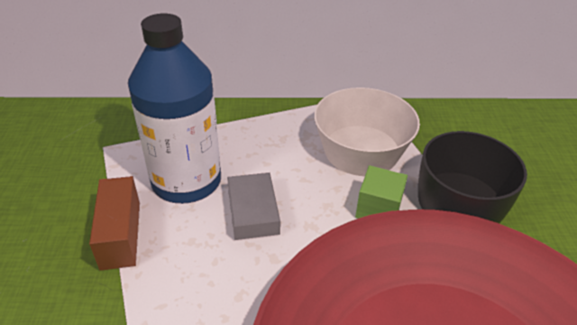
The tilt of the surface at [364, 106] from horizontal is 73 deg.
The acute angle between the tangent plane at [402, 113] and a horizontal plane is 74 deg.
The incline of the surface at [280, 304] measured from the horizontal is 38 deg.
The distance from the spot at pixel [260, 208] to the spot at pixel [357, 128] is 16.7cm.
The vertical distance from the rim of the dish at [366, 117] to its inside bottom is 4.0cm.
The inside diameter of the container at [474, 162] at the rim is 8.3cm.
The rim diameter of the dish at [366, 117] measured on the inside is 9.9cm.
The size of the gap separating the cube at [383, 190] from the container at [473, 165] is 1.2cm.
